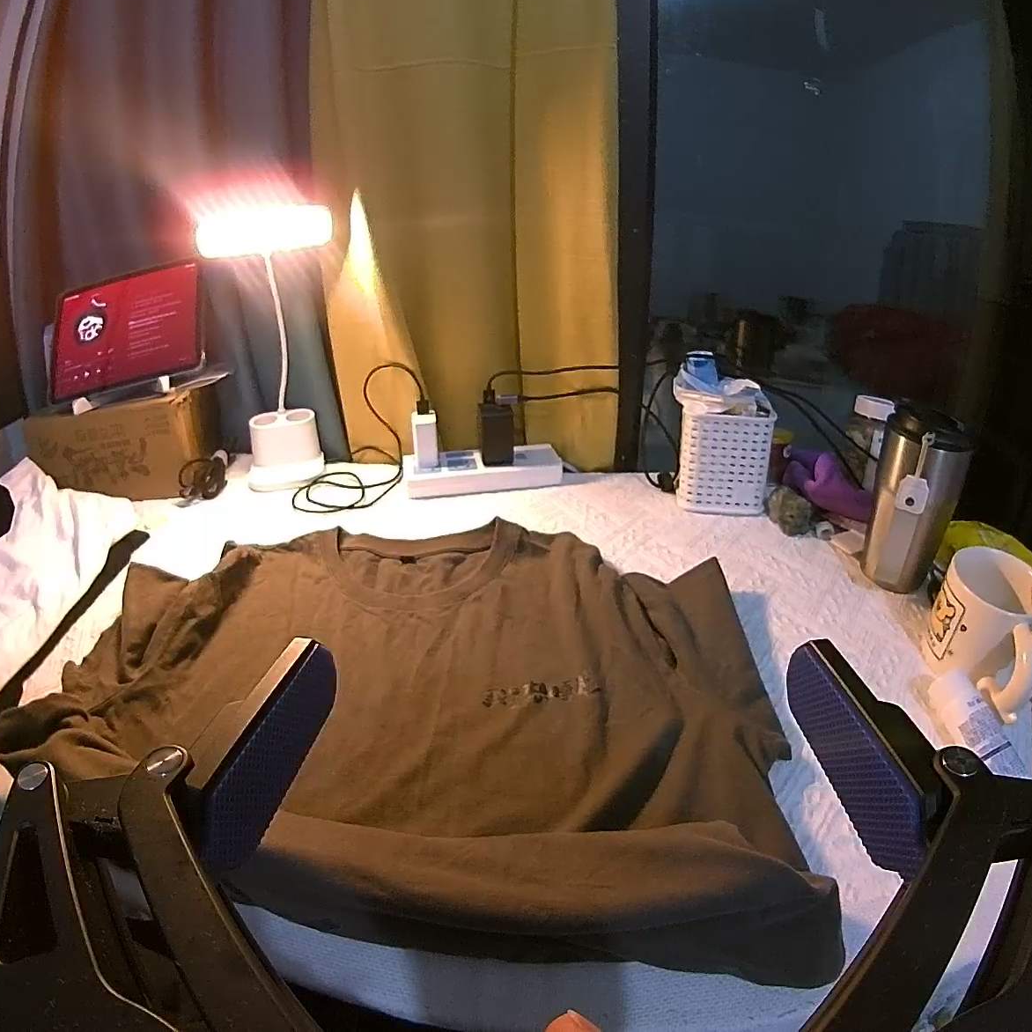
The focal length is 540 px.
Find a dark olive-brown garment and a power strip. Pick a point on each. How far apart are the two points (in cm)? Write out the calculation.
Dark olive-brown garment: at (539, 763), depth: about 29.8 cm
Power strip: at (460, 473), depth: about 62.2 cm
Difference in the image plane: about 21.0 cm
Depth difference = 62.2 - 29.8 = 32.4 cm
Straight-line distance = sqrt(difference in the image plane^2 + depth difference^2) = sqrt(21.0^2 + 32.4^2) = 38.6 cm
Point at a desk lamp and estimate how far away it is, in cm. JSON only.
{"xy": [246, 231], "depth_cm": 46.8}
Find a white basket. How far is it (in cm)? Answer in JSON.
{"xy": [725, 453], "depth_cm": 55.6}
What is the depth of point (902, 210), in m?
0.670
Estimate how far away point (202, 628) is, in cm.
36.1
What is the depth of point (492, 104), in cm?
48.4
